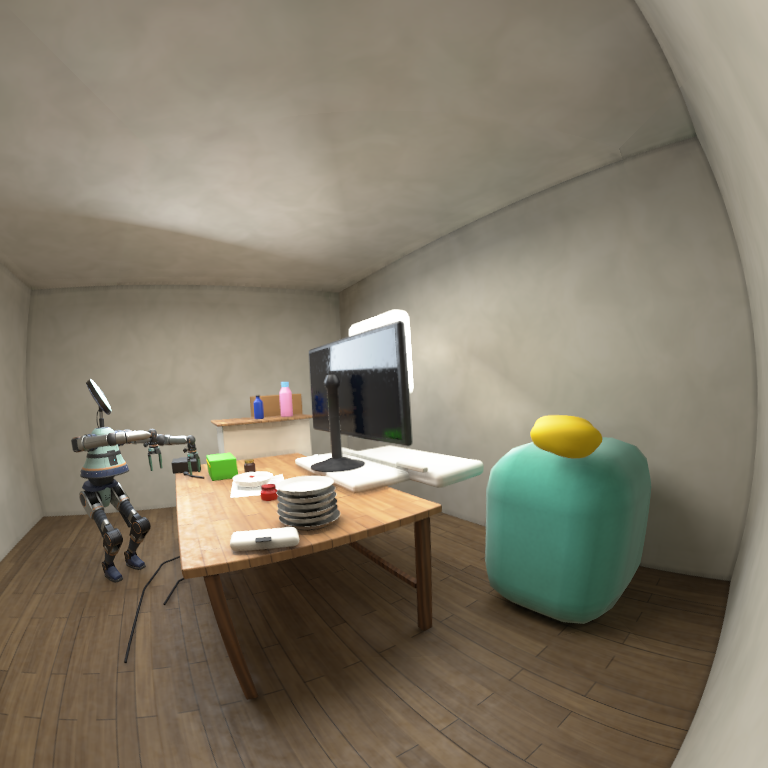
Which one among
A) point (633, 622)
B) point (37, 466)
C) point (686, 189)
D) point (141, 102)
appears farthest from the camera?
point (37, 466)

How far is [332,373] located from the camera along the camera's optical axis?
7.959ft

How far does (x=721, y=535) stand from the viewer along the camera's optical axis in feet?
3.961

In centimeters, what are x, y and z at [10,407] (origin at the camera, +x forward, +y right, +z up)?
(208.6, -385.1, -24.2)

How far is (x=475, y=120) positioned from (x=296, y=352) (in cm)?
362.9

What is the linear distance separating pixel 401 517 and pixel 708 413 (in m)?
1.806

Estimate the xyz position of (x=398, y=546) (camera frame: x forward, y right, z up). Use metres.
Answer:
(2.605, 0.117, -1.314)

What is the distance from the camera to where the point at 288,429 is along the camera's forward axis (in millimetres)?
3058

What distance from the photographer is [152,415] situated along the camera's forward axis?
3446mm

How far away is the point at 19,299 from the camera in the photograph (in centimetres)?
223.0

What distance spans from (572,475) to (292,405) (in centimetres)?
279.6

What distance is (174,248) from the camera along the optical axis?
8.752 feet

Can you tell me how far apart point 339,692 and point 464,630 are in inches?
28.74

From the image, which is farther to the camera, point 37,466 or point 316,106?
point 37,466

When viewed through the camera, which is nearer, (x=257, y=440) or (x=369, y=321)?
(x=369, y=321)

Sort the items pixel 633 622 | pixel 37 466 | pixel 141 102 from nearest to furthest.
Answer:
pixel 141 102 < pixel 633 622 < pixel 37 466

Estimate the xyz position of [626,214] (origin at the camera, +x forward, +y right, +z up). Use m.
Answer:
(1.666, 1.554, 1.086)

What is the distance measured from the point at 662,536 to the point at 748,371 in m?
1.127

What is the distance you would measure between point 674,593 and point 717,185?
237.5 cm

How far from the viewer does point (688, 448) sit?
146.0 centimetres

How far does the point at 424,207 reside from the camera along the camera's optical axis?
8.257 ft

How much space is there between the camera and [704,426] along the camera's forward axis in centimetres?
137.7
